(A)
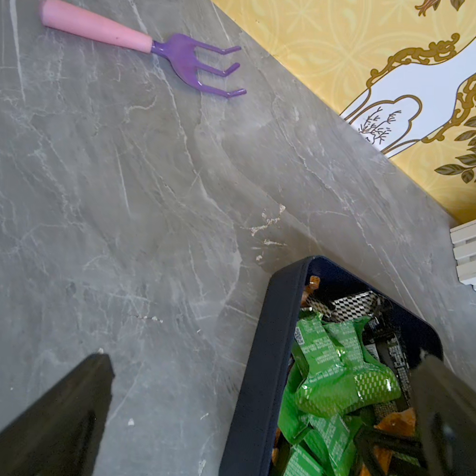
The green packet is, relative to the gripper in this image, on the right.
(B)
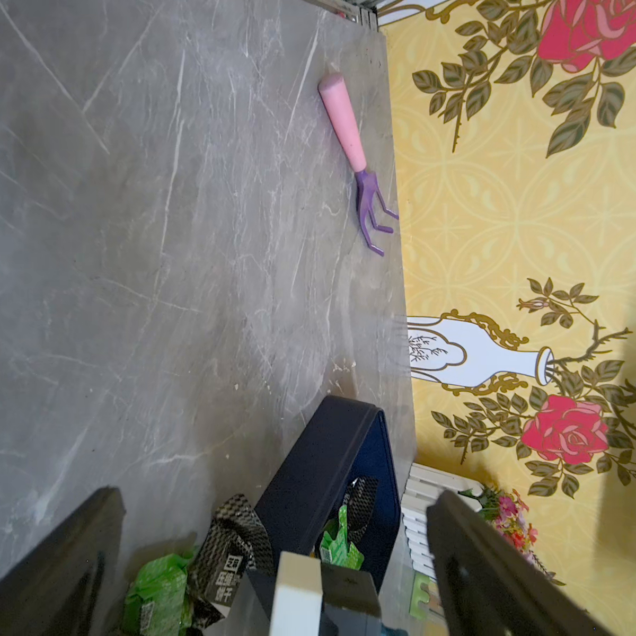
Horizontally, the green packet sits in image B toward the left.
